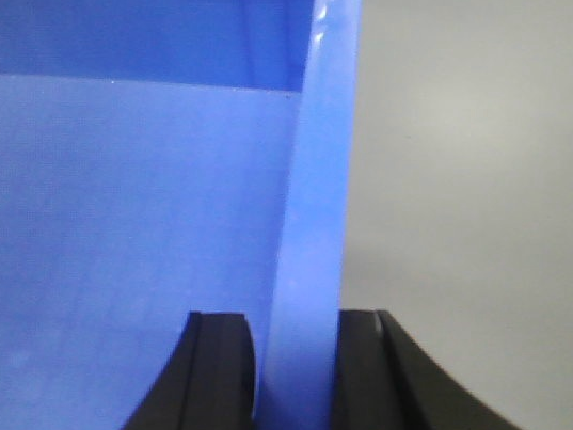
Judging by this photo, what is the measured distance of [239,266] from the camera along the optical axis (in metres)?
0.295

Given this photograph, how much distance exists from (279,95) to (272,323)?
26.0cm

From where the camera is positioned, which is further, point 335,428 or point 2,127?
point 2,127

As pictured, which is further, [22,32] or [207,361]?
[22,32]

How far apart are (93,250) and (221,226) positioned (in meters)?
0.073

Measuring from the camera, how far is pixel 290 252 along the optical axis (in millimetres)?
117

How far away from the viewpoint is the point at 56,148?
0.337 m

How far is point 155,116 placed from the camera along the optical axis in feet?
1.124

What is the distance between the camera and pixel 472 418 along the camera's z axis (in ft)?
0.255

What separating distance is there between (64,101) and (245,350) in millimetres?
303

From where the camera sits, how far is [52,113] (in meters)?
0.348

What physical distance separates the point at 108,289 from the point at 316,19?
0.652 feet

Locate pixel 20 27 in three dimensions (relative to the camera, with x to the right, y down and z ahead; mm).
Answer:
(-162, -115, 323)

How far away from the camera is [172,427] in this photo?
79 millimetres

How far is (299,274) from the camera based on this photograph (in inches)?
4.60

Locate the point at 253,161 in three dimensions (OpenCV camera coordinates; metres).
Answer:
(-0.020, -0.033, 0.326)

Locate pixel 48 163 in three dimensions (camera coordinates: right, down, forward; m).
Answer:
(-0.149, -0.032, 0.331)

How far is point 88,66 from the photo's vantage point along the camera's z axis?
0.342m

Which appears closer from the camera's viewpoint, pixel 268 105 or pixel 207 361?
pixel 207 361

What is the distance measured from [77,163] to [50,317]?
9.8cm

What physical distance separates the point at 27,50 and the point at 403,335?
1.052 feet
